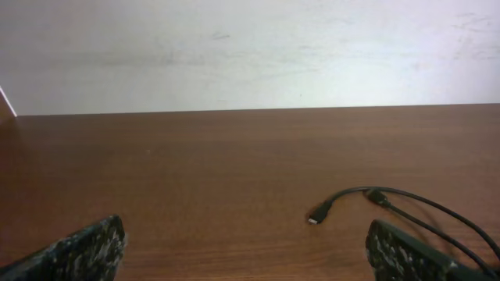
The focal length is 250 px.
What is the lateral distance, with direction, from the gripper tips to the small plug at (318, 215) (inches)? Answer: 3.4 inches to the right.
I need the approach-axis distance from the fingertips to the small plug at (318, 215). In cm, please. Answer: About 17.9 centimetres along the axis.
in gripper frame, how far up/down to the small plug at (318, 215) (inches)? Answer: Move 6.1 inches down.
